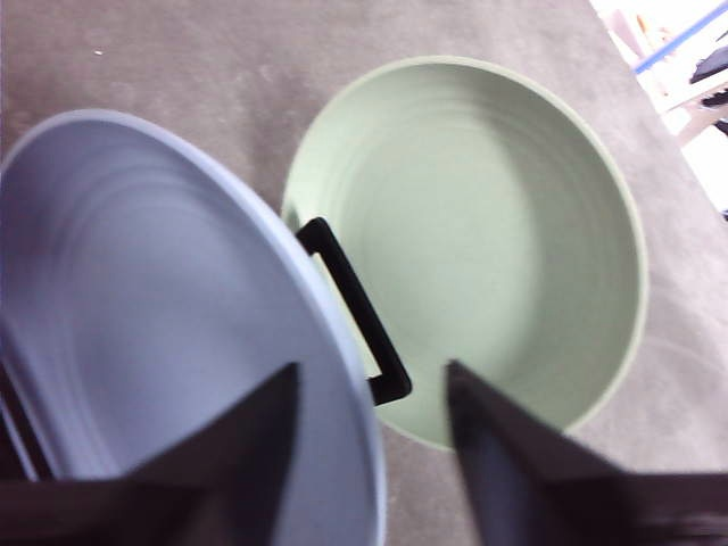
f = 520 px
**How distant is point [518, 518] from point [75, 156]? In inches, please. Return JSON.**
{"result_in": 6.7}

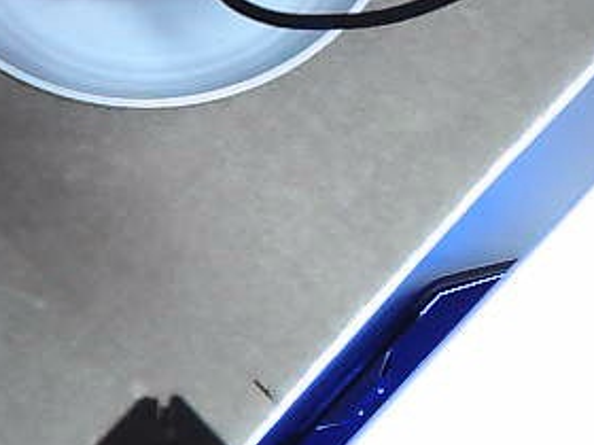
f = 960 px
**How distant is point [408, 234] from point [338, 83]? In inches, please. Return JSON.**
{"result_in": 2.5}

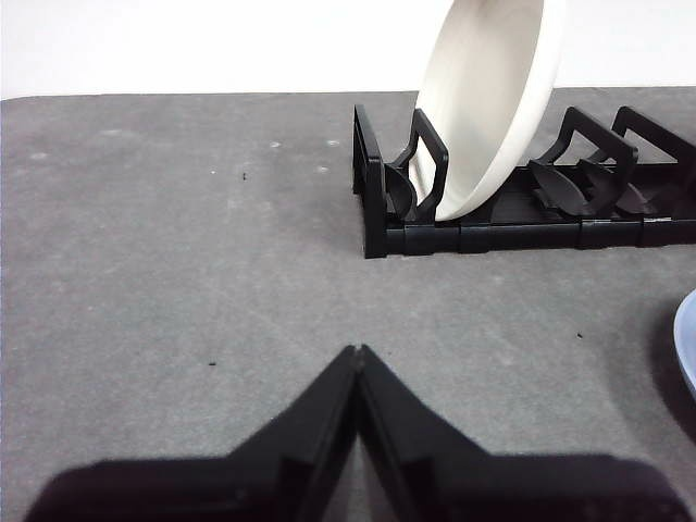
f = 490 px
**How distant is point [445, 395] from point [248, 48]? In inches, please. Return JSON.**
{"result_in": 22.6}

